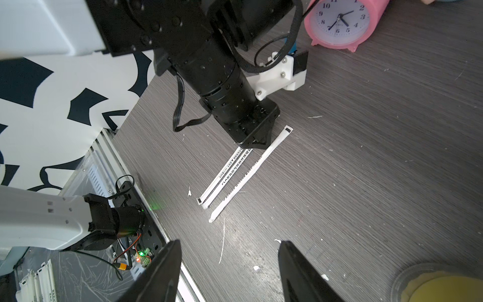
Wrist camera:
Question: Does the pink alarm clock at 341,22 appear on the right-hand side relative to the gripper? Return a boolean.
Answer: true

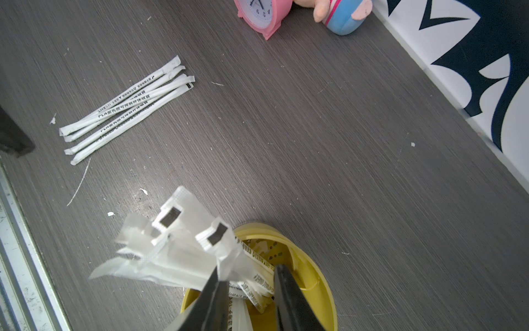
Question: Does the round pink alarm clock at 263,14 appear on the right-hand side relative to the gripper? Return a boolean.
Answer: true

